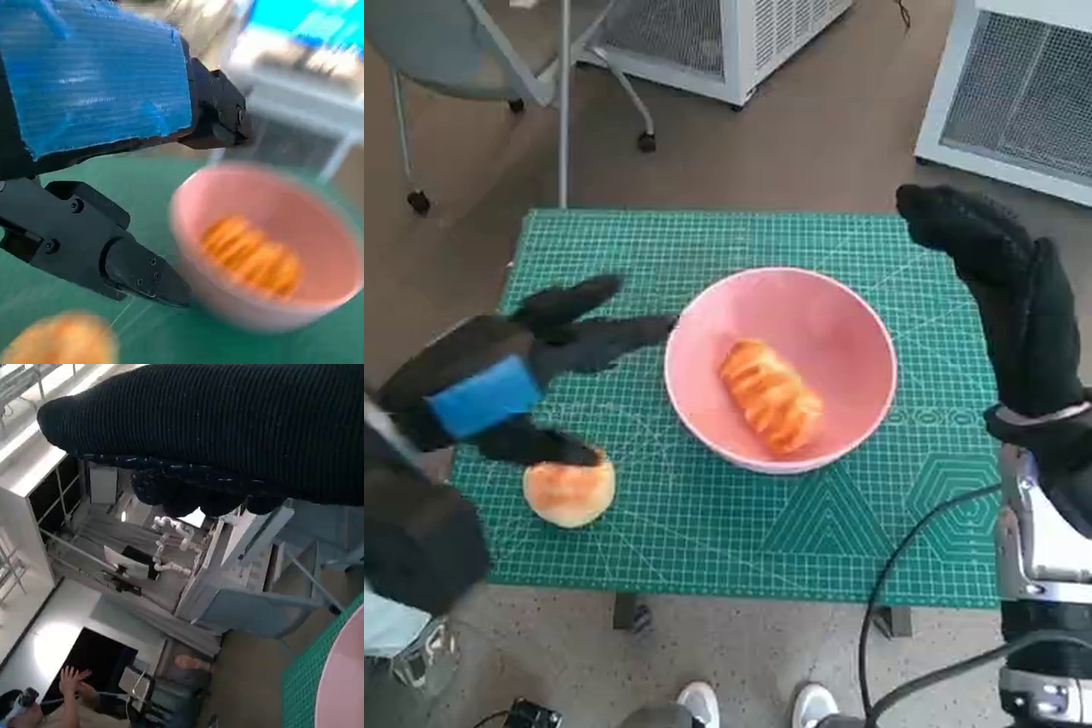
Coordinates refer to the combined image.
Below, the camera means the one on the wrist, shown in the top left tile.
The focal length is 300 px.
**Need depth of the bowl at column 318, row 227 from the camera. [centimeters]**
roughly 34.8 centimeters

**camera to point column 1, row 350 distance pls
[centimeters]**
roughly 23.7 centimeters

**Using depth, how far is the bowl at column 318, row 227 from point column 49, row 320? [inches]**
roughly 11.8 inches

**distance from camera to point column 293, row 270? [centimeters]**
roughly 30.9 centimeters

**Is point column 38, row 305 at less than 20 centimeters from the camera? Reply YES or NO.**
NO

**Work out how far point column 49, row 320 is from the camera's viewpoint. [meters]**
roughly 0.263 meters

